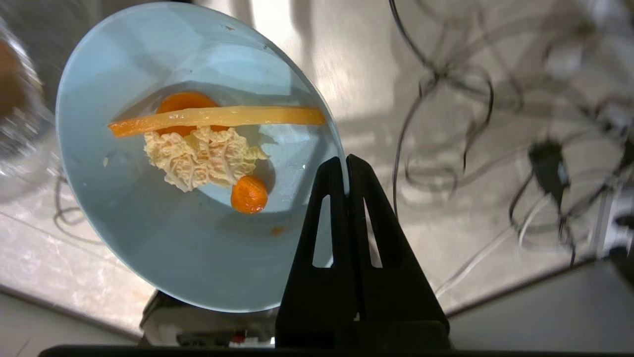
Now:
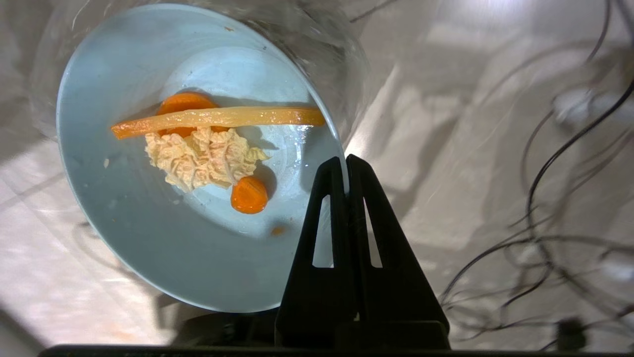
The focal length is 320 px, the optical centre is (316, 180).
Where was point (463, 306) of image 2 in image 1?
[422, 165]
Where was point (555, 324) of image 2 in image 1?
[525, 149]
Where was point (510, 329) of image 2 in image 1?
[480, 172]
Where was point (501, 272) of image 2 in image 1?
[443, 115]
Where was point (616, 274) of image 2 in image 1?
[561, 65]
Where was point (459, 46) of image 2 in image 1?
out of view
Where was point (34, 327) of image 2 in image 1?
[83, 312]
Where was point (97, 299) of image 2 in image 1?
[109, 275]
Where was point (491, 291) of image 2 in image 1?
[442, 138]
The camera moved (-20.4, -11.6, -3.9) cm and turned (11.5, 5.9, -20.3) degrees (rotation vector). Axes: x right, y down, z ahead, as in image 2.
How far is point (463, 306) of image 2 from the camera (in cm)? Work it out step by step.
In image 1: (422, 165)
Lens distortion: small
With the camera's turn undone = (422, 165) rotated by (-11.5, -5.9, 20.3) degrees = (376, 260)
Disparity in x = 376 − 463 = -87 px
Pixels from centre = 376 − 316 = 60 px
Depth = (focal length × move right − pixels from centre × move ahead) / disparity = (320 × (-20.4) − 60 × (-3.9)) / (-87) = (-6528 − (-234)) / (-87) = -6294 / (-87) = 72.3 cm
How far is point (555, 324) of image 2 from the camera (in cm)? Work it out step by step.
In image 1: (525, 149)
Lens distortion: small
With the camera's turn undone = (525, 149) rotated by (-11.5, -5.9, 20.3) degrees = (472, 278)
Disparity in x = 472 − 555 = -83 px
Pixels from centre = 472 − 316 = 156 px
Depth = (focal length × move right − pixels from centre × move ahead) / disparity = (320 × (-20.4) − 156 × (-3.9)) / (-83) = (-6528 − (-608.4)) / (-83) = -5919.6 / (-83) = 71.3 cm
